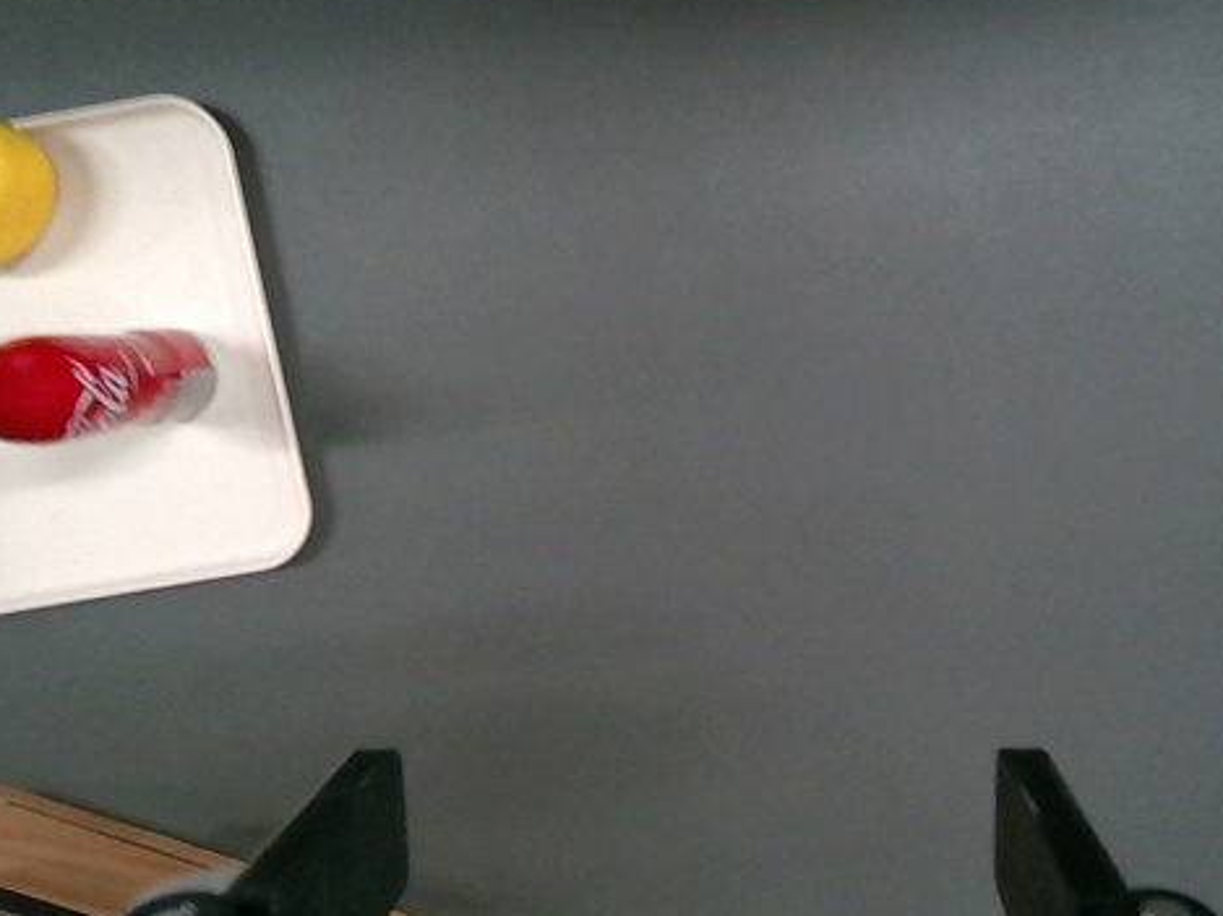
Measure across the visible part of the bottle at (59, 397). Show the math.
Real size: about 4.6 cm
Edge pixels: (57, 337), (61, 441)
Apparent size = sqrt((61 - 57)^2 + (441 - 337)^2) = 104 px
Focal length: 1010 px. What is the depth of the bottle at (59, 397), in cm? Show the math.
Distance from the camera = focal length * real size / apparent size = 1010 * 4.6 / 104 = 44.7 cm
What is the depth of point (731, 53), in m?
0.546
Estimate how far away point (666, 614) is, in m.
0.579
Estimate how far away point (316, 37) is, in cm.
54.5
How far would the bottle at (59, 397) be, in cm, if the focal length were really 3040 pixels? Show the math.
Distance from the camera = focal length * real size / apparent size = 3040 * 4.6 / 104 = 134.5 cm
